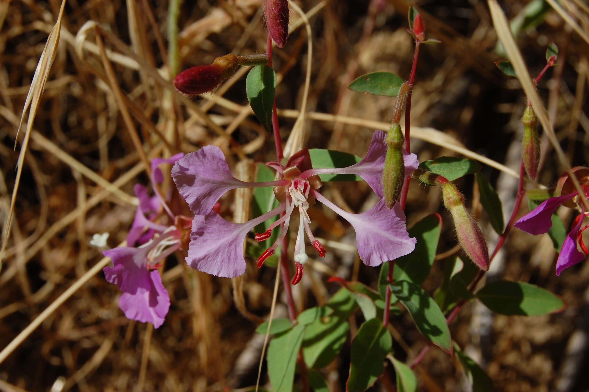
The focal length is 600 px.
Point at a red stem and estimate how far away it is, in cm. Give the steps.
Position in the image: (492, 256)
Edges: (415, 368), (522, 159)
Size in pixels = sqrt((522 - 415)^2 + (368 - 159)^2) = 235 px
True size ≈ 4.3 cm
Distance from the camera = focal length * true size / size in pixels = 600 * 4.3 / 235 = 11.0 cm
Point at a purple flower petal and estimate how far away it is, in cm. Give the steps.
Position in the image: (371, 164)
Edges: (302, 177), (416, 156)
Size in pixels = sqrt((416 - 302)^2 + (177 - 156)^2) = 116 px
True size ≈ 1.9 cm
Distance from the camera = focal length * true size / size in pixels = 600 * 1.9 / 116 = 9.8 cm
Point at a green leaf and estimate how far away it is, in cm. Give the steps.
Position in the image: (519, 298)
Edges: (477, 293), (564, 305)
Size in pixels = sqrt((564 - 477)^2 + (305 - 293)^2) = 88 px
True size ≈ 1.7 cm
Distance from the camera = focal length * true size / size in pixels = 600 * 1.7 / 88 = 11.6 cm
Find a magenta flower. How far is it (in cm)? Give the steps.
Position in the image: (292, 194)
Edges: (193, 210), (401, 210)
Size in pixels = 401 - 193 = 208 px
True size ≈ 3.4 cm
Distance from the camera = focal length * true size / size in pixels = 600 * 3.4 / 208 = 9.8 cm
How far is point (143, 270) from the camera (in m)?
0.115
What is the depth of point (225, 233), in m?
0.100
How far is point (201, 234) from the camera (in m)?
0.098
